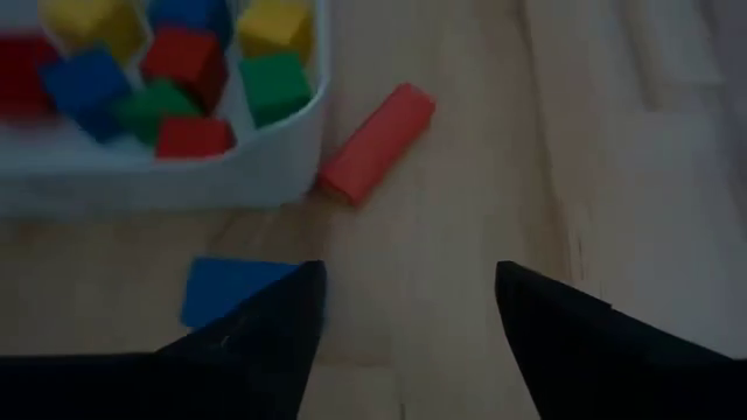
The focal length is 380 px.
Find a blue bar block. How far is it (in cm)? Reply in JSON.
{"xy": [86, 83], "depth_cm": 18.4}
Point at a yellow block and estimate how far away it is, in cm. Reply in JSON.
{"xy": [273, 29], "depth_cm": 19.9}
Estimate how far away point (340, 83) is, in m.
0.237
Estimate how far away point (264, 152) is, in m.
0.150
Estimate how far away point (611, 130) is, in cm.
23.8
